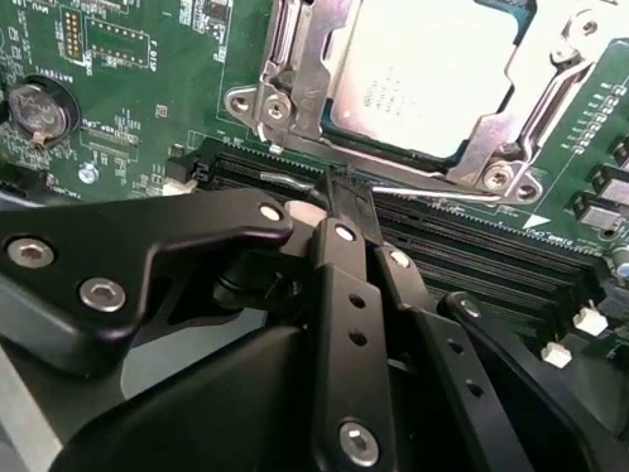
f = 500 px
camera-to-pixel column 174, row 123 distance: 16.4 centimetres
depth at pixel column 259, row 73: 14.4 centimetres
pixel column 155, row 37 distance from pixel column 259, row 73: 3.3 centimetres
camera depth of pixel column 450, row 72: 13.1 centimetres
